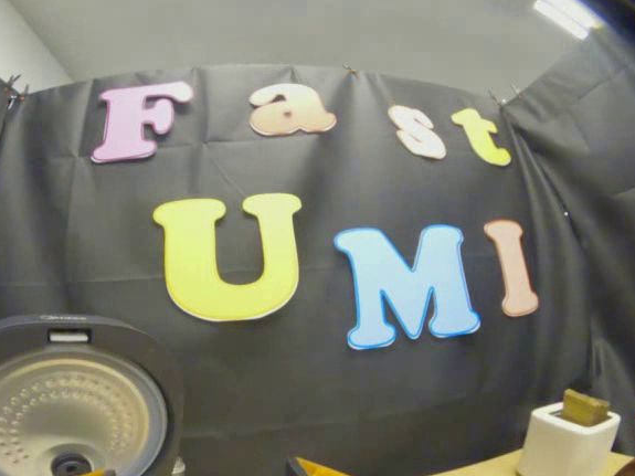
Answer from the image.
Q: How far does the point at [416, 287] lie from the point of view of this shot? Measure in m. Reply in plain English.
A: The camera sees the point at [416, 287] at a depth of 0.903 metres.
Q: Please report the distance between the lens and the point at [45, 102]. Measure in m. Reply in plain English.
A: From where the picture was taken, the point at [45, 102] is about 0.916 metres away.
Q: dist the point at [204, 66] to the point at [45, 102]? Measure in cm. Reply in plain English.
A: Measured in 3D, the distance from the point at [204, 66] to the point at [45, 102] is 60.0 centimetres.
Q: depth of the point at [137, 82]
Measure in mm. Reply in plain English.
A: Measured from the camera, the point at [137, 82] is 1046 millimetres away.
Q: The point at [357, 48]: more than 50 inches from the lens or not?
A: yes
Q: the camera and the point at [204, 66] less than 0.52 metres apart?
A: no
